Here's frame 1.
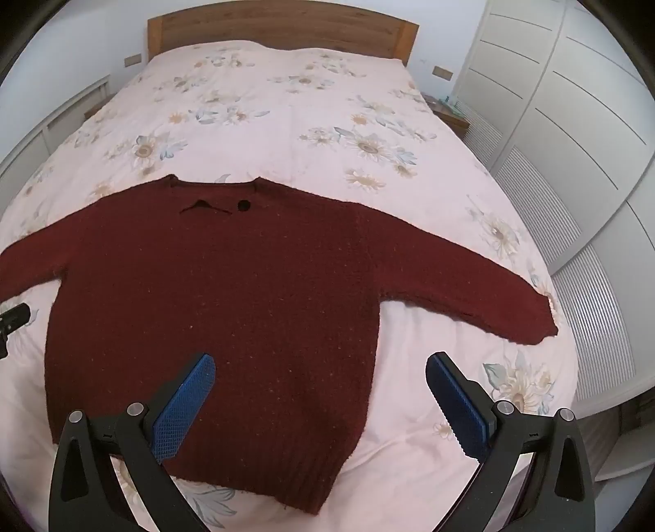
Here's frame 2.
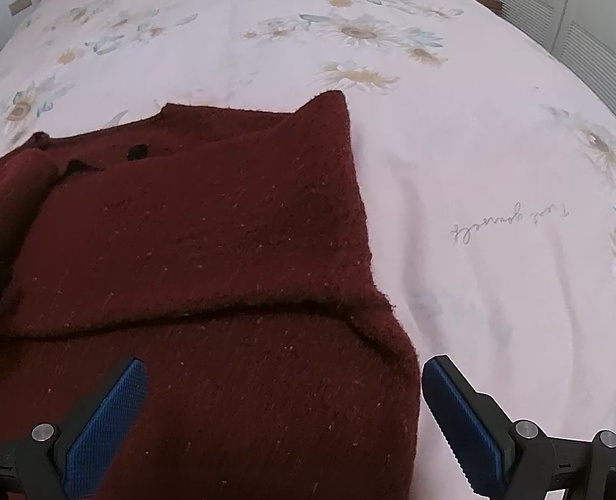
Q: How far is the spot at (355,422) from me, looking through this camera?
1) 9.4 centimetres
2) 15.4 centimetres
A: 2
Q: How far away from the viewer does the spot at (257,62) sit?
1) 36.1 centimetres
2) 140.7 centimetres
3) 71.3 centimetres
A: 1
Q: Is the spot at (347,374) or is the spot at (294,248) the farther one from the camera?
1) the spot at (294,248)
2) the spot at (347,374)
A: 1
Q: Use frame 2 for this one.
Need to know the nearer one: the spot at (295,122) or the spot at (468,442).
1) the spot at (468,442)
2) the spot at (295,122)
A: 1
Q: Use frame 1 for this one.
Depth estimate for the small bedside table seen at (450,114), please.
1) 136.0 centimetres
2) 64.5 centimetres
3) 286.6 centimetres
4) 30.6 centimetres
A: 1
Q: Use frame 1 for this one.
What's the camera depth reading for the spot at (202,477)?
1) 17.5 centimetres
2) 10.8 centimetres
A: 1
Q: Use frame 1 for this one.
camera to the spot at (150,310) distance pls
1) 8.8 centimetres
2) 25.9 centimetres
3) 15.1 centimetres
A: 2
